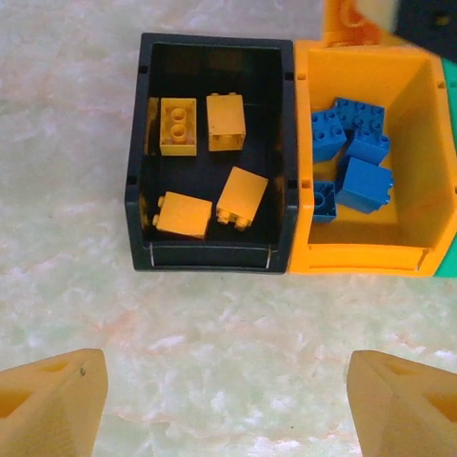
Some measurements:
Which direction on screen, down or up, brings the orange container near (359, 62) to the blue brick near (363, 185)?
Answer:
down
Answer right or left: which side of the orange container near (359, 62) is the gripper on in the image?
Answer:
left
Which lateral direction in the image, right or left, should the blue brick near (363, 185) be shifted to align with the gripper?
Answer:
left
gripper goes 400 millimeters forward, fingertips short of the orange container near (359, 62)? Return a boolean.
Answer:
false
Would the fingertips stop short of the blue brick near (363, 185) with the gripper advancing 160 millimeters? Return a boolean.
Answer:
true
